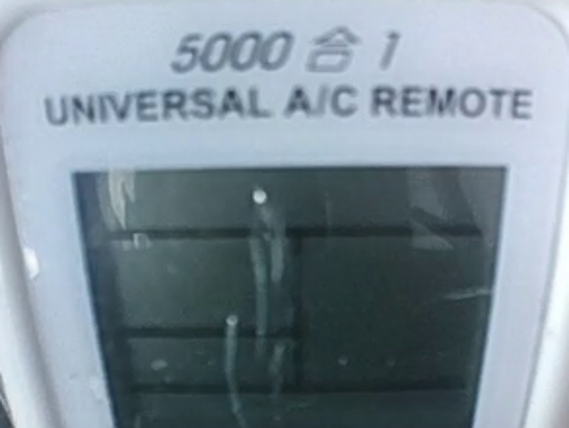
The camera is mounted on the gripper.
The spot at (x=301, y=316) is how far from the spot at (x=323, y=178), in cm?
about 1.0 cm
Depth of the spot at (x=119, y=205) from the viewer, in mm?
about 44 mm
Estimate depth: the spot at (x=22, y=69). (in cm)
about 4.1 cm
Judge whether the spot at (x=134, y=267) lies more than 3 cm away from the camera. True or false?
true
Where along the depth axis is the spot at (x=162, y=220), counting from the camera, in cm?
about 4.4 cm
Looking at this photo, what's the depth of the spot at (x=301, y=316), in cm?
about 4.6 cm
